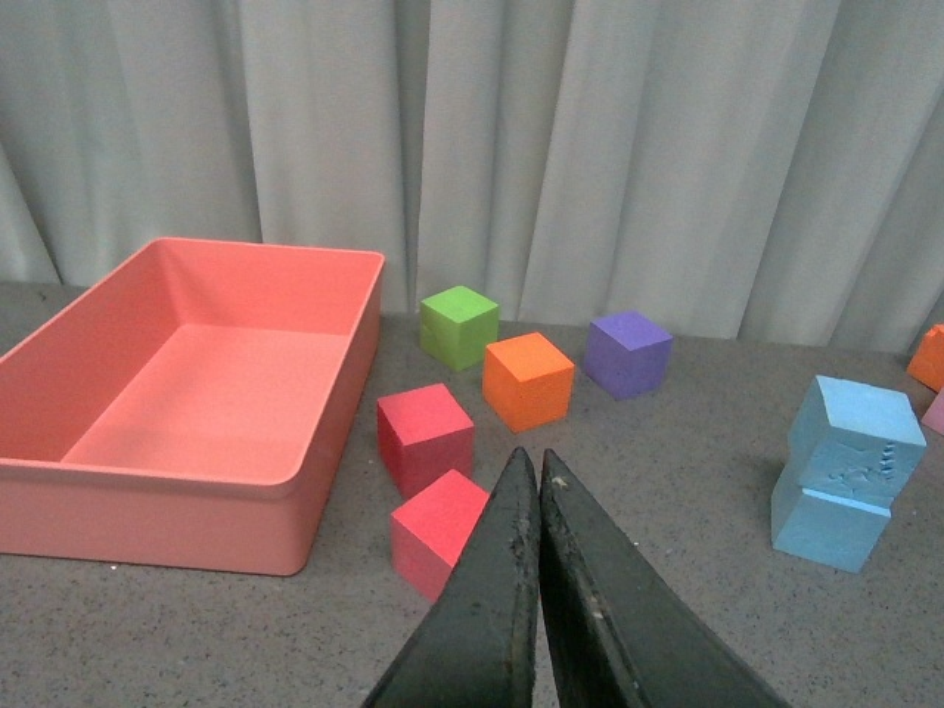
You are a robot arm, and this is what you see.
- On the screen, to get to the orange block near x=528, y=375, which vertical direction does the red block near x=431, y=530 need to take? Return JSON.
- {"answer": "up"}
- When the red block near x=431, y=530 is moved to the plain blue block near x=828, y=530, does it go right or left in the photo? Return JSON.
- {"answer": "right"}
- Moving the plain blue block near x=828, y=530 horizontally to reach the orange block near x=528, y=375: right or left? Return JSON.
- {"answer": "left"}
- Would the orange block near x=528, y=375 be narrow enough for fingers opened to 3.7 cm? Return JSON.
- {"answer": false}
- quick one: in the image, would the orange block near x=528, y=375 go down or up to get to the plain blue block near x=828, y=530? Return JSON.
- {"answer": "down"}
